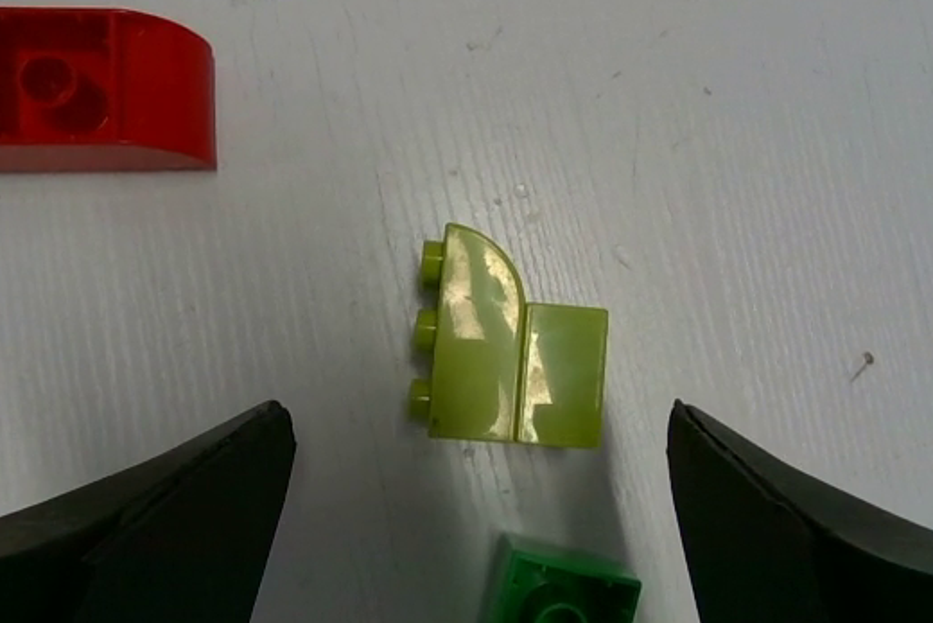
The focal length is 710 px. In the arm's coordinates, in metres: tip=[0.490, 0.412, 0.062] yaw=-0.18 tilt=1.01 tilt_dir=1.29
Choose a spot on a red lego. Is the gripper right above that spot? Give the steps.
Red lego: pixel (43, 90)
Going straight down, the gripper lands at: (476, 420)
Gap right in the image ≈ -0.097 m
Gap up in the image ≈ 0.072 m
Image right, in the arm's axes = (cos(yaw), sin(yaw)) = (cos(-0.18), sin(-0.18)) = (0.984, -0.179)
Image up, in the arm's axes = (-sin(yaw), cos(yaw)) = (0.179, 0.984)
Move = gap right * image right + gap up * image up = -0.097 * (0.984, -0.179) + 0.072 * (0.179, 0.984) = (-0.083, 0.088) m
New position = tip + move = (0.490, 0.412) + (-0.083, 0.088) = (0.407, 0.500) m
Distance to move = sqrt((-0.083)^2 + 0.088^2) = 0.121 m
Lined up (within 0.02 m)? 0.121 >= 0.02, so no
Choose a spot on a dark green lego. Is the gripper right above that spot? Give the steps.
Dark green lego: pixel (562, 605)
Going straight down, the gripper lands at: (476, 420)
Gap right in the image ≈ 0.022 m
Gap up in the image ≈ -0.043 m
Image right, in the arm's axes = (cos(yaw), sin(yaw)) = (cos(-0.18), sin(-0.18)) = (0.984, -0.179)
Image up, in the arm's axes = (-sin(yaw), cos(yaw)) = (0.179, 0.984)
Move = gap right * image right + gap up * image up = 0.022 * (0.984, -0.179) + (-0.043) * (0.179, 0.984) = (0.014, -0.046) m
New position = tip + move = (0.490, 0.412) + (0.014, -0.046) = (0.504, 0.366) m
Distance to move = sqrt(0.014^2 + (-0.046)^2) = 0.048 m
Lined up (within 0.02 m)? 0.048 >= 0.02, so no
